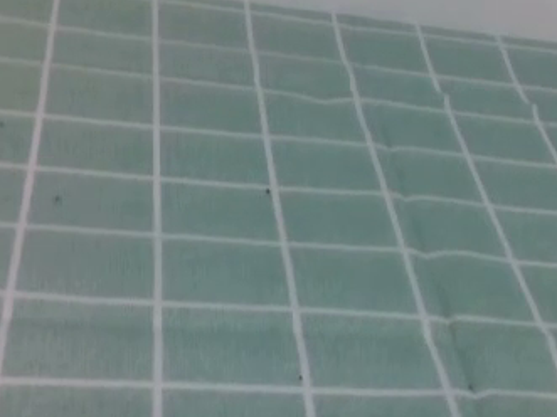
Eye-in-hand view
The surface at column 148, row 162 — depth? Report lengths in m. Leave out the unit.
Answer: 0.430
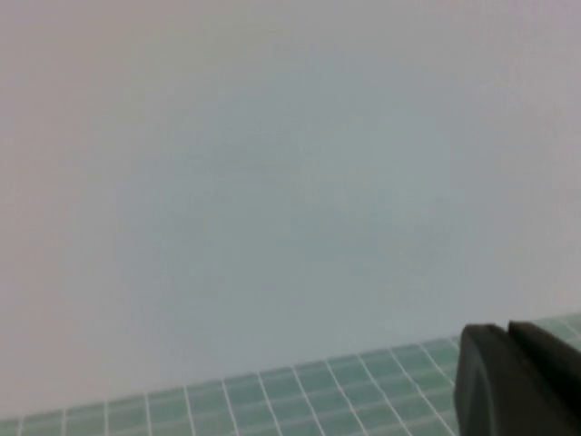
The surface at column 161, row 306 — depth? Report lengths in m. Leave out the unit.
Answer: 0.666
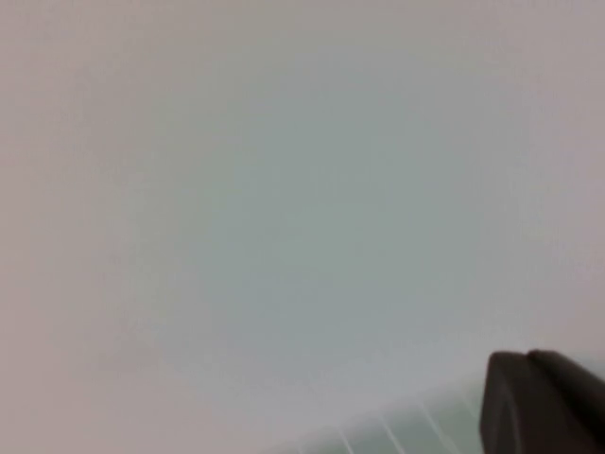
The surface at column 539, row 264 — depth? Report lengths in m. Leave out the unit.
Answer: 0.442
